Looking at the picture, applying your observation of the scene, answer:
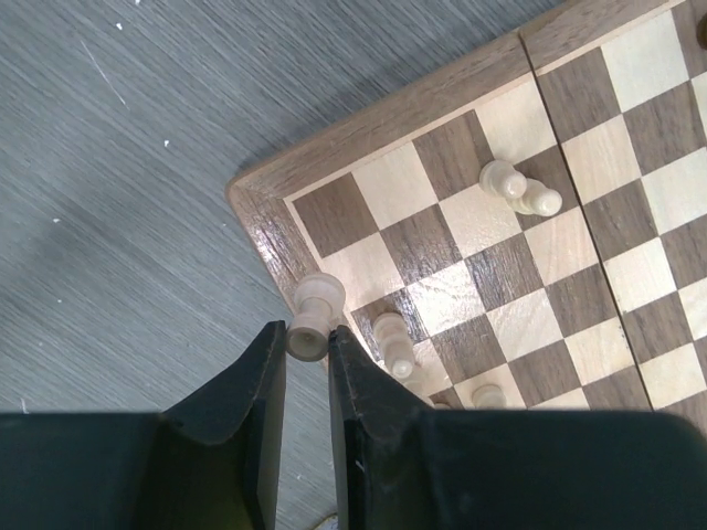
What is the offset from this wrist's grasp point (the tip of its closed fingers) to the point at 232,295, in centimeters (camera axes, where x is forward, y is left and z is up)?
(10.8, 5.1, 0.3)

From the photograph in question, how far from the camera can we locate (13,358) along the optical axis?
0.26 metres

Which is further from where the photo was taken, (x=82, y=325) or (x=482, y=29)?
(x=82, y=325)

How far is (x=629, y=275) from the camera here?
9.45 inches

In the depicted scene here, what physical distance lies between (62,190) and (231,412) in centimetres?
21.6

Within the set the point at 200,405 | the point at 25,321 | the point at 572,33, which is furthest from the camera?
the point at 25,321

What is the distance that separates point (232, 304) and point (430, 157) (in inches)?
5.07

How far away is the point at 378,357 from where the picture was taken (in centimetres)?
24.5

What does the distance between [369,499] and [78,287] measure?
9.62 inches

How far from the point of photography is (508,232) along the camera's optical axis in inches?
9.05

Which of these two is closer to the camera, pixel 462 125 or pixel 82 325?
pixel 462 125

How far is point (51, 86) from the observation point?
0.22 m

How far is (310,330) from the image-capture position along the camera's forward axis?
0.456 feet

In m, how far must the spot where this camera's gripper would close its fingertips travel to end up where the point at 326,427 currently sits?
0.16

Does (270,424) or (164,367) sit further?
(164,367)

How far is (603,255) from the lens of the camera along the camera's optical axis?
0.24m

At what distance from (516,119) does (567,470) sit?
206 mm

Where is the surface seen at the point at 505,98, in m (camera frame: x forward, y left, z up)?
(0.212, -0.065, 0.072)

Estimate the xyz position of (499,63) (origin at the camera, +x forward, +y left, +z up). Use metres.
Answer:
(0.207, -0.061, 0.085)

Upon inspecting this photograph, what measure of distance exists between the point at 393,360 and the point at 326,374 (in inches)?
2.95

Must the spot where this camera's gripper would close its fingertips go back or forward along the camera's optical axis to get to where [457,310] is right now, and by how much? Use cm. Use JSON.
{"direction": "forward", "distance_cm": 9.2}

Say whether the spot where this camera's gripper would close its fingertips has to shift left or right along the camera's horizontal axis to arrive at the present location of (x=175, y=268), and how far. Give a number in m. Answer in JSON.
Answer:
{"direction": "left", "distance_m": 0.081}

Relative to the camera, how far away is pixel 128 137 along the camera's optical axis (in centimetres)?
22.9

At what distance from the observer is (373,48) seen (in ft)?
0.74

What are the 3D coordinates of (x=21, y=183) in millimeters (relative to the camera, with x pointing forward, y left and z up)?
(231, 170, 42)

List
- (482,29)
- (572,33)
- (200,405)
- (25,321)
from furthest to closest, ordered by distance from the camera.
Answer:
(25,321), (482,29), (572,33), (200,405)

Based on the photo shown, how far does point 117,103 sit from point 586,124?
8.55 inches
